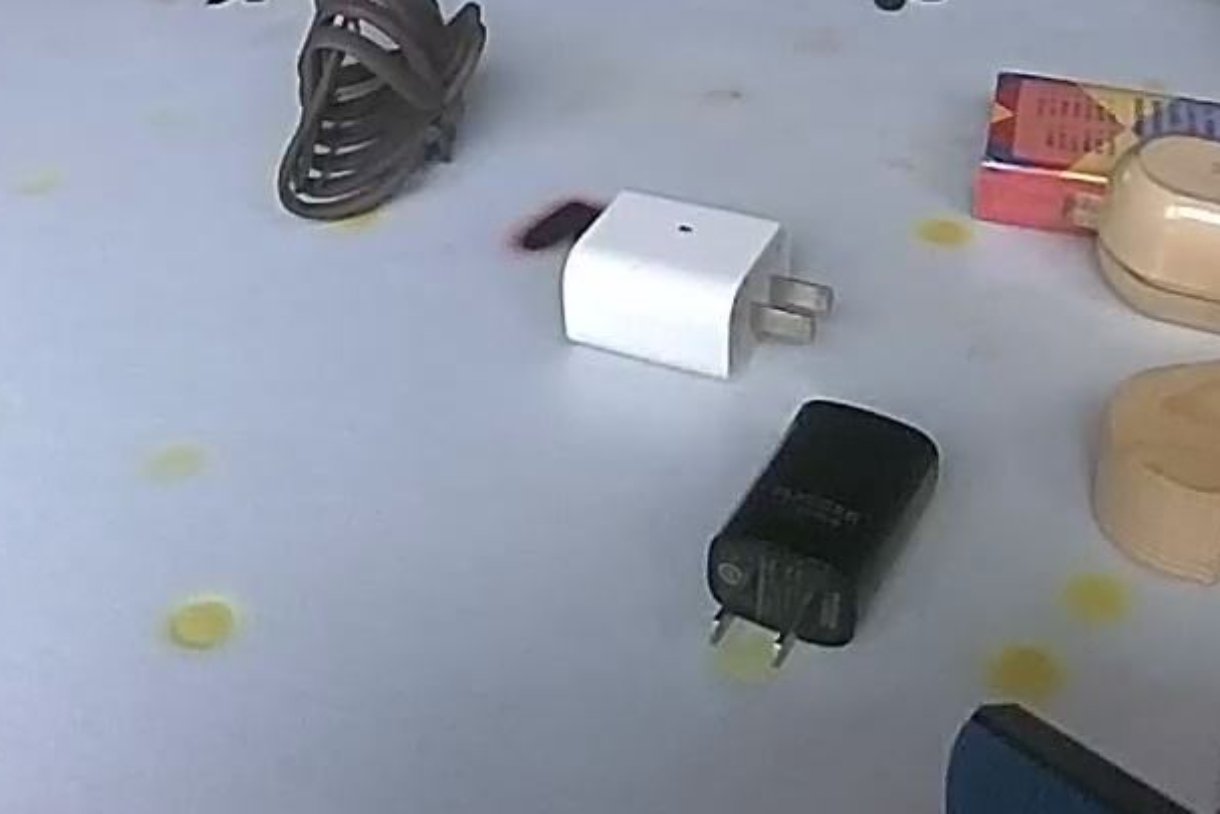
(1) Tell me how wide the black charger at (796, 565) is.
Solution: About 2.9 cm, judging by the image.
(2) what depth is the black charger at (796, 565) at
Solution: That's 25.7 cm.
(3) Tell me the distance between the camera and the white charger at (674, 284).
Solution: It's roughly 32.3 cm from the lens.
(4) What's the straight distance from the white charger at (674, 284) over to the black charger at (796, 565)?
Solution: Straight line: 8.5 cm.
